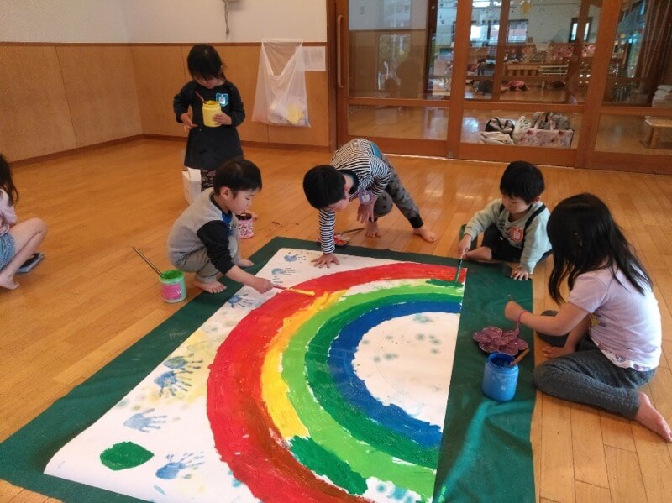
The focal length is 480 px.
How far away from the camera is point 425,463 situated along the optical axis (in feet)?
4.22

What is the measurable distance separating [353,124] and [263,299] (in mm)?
3211

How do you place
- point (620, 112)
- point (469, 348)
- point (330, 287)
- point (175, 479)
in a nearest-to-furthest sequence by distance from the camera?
point (175, 479) → point (469, 348) → point (330, 287) → point (620, 112)

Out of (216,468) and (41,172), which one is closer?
(216,468)

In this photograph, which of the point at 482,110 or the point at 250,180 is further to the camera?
the point at 482,110

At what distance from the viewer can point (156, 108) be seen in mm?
5547

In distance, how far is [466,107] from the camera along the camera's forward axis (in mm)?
4383

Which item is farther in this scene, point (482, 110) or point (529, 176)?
point (482, 110)

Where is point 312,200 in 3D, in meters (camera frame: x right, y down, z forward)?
(-0.10, -0.22, 2.05)

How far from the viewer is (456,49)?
13.9 feet

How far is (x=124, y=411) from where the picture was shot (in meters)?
1.47

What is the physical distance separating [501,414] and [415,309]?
61 centimetres

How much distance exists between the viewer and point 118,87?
5.35 meters

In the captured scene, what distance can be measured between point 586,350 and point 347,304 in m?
0.90

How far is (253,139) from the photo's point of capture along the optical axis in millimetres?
5184

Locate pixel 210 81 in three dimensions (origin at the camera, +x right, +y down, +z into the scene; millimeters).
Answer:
(-729, -984, 2803)

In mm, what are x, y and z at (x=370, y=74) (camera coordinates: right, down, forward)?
(330, -1720, 4688)

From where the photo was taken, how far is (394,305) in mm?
2025

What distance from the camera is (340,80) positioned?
471cm

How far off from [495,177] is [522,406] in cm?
280

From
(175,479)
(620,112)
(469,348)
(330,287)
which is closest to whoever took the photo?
(175,479)

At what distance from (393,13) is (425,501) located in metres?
4.32

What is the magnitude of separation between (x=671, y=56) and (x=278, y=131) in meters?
3.48
